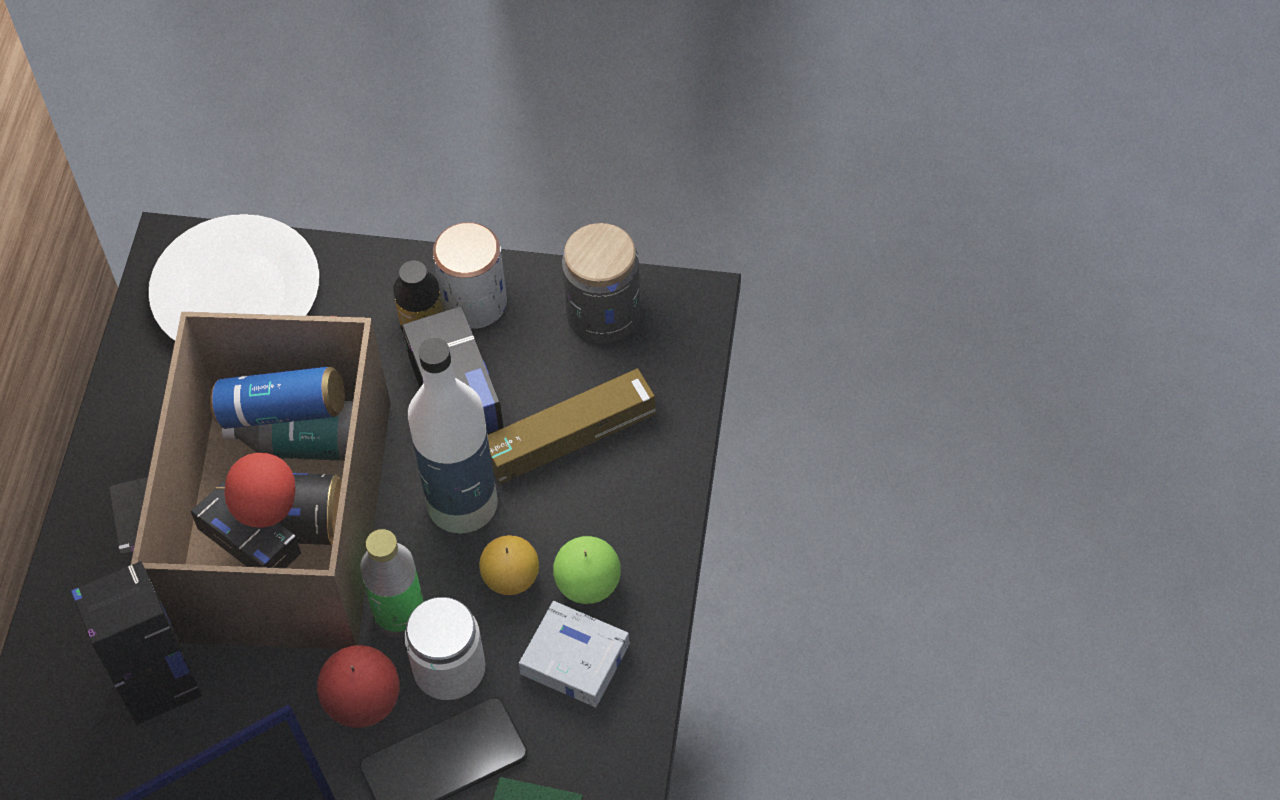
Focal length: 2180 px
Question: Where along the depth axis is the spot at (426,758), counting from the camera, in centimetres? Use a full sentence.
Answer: From where the picture was taken, the spot at (426,758) is about 219 cm away.

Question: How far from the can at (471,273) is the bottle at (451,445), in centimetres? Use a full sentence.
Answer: The vector from the bottle at (451,445) to the can at (471,273) has a length of 27 cm.

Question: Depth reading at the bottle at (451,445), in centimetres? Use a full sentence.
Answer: From the look of it, the bottle at (451,445) is 217 cm from the camera.

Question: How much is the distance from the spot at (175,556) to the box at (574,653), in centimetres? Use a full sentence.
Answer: The box at (574,653) lies at a distance from the spot at (175,556) of about 43 cm.

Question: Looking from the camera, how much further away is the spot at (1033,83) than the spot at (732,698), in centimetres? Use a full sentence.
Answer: The front-to-back separation from the spot at (732,698) back to the spot at (1033,83) is 55 cm.

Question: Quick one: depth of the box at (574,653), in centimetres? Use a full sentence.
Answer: The box at (574,653) appears at a camera distance of 222 cm.

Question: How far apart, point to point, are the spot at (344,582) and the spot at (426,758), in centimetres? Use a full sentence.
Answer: The 3D distance between the spot at (344,582) and the spot at (426,758) comes to 20 cm.

